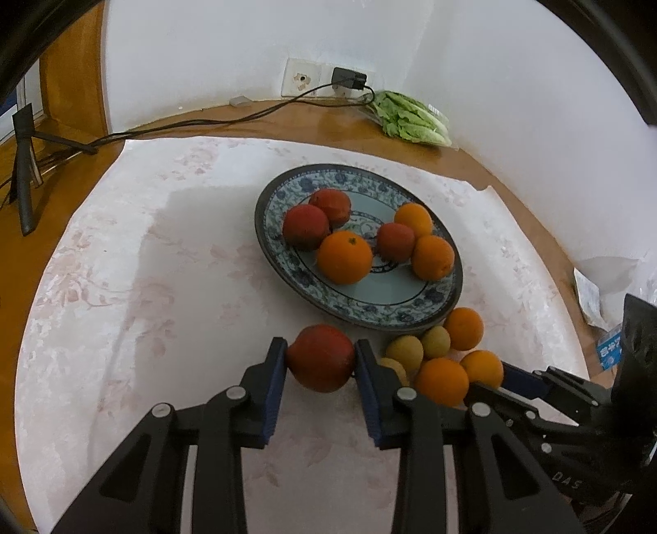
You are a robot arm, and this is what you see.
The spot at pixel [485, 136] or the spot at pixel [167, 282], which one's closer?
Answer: spot at pixel [167, 282]
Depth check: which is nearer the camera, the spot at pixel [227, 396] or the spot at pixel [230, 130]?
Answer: spot at pixel [227, 396]
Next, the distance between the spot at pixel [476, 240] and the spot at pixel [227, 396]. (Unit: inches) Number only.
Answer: 11.8
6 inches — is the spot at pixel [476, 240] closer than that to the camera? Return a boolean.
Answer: false
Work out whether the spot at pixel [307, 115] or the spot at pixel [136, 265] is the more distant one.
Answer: spot at pixel [307, 115]
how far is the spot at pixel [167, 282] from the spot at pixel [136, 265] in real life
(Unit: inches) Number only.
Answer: 1.2
